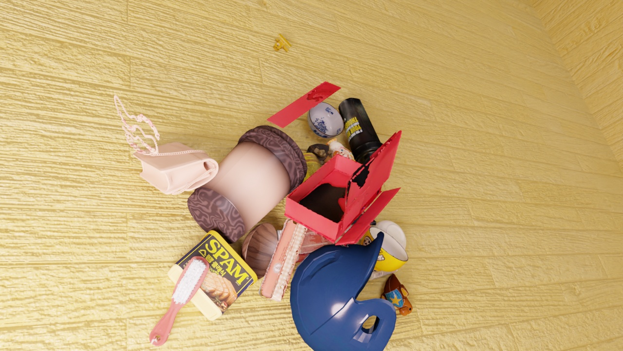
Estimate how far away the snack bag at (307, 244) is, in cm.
105.0
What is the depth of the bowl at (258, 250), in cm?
93.6
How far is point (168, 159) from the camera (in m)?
0.80
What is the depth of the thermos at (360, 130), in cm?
127.9
